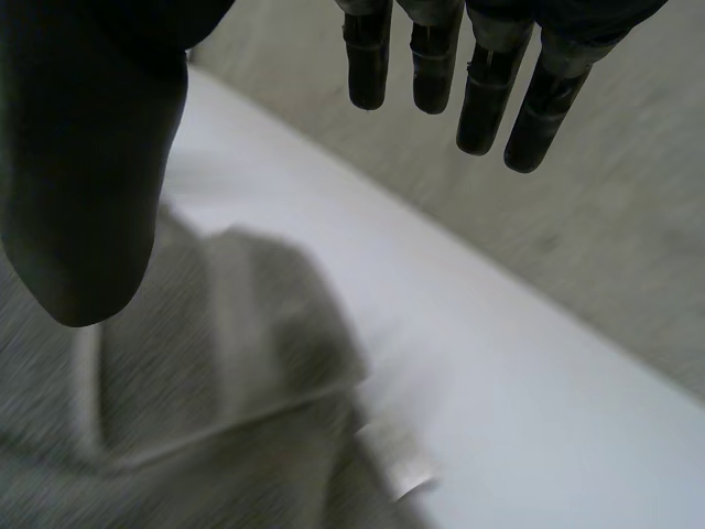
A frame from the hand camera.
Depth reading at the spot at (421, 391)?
34.0 cm from the camera.
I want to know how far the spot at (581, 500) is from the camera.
It's roughly 31.2 cm from the lens.
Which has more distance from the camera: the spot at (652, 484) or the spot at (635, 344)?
That would be the spot at (635, 344).
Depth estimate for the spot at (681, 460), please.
Somewhere near 41.5 cm.
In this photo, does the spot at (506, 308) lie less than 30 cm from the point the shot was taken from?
no
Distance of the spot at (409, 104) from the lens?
About 66.8 cm.
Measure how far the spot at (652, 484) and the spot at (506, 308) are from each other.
Straight line: 22.1 cm.
